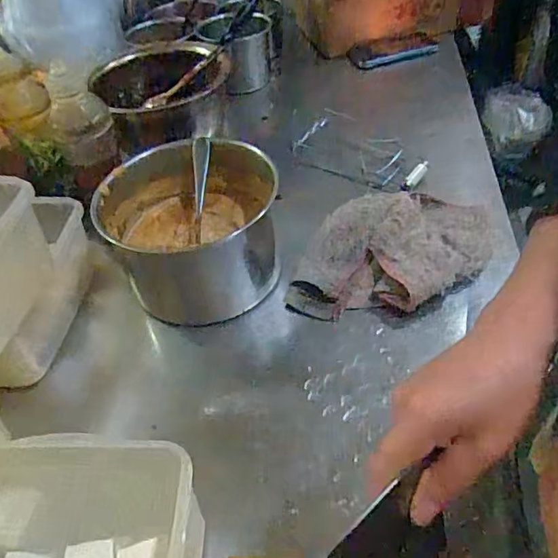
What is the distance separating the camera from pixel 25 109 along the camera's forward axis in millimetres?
620

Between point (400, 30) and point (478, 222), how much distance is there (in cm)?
63.1

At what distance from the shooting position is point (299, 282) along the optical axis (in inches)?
22.89

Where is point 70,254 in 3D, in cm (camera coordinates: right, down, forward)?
(-24.5, -2.8, 61.8)

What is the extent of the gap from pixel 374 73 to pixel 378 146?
0.34 metres

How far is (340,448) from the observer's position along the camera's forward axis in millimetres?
461

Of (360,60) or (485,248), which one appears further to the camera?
(360,60)

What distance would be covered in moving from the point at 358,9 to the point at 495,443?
0.93 metres

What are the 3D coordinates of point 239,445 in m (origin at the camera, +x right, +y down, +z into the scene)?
(-0.035, 0.149, 0.470)

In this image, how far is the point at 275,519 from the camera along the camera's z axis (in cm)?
42.3

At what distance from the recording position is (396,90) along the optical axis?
3.527 ft

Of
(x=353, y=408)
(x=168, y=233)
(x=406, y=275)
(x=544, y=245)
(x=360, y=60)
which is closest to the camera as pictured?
(x=544, y=245)

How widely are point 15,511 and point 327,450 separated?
0.25 m

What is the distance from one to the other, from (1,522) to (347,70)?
95.6 centimetres

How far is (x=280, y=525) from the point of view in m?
0.42

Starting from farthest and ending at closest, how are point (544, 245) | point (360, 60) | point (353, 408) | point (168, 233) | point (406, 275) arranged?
point (360, 60) > point (168, 233) > point (406, 275) > point (353, 408) > point (544, 245)

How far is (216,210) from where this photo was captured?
64.7 centimetres

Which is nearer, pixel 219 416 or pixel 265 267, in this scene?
pixel 219 416

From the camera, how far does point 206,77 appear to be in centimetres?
81.0

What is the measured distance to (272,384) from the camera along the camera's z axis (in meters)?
0.51

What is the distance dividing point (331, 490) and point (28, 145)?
527mm

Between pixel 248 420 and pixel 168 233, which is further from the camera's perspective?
pixel 168 233

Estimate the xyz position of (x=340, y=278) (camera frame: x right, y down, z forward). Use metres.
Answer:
(0.068, 0.000, 0.583)
